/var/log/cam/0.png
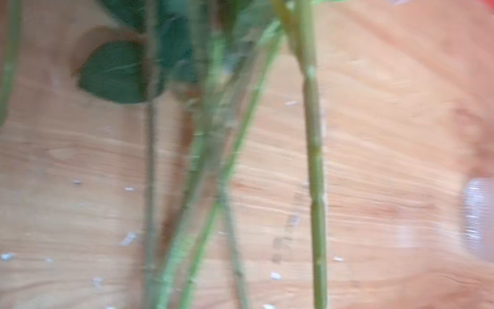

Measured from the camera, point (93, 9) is 20 cm away.
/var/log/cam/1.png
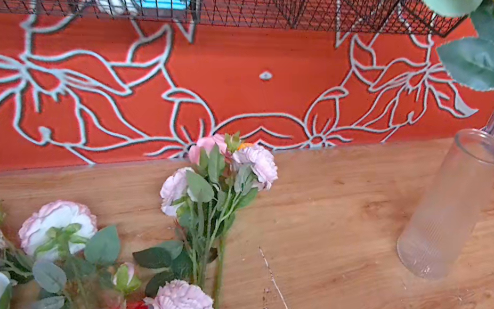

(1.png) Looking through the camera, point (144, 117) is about 61 cm away.
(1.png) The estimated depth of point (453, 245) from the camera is 44 cm.
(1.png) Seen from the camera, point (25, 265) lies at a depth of 45 cm.
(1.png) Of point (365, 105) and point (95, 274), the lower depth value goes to point (95, 274).
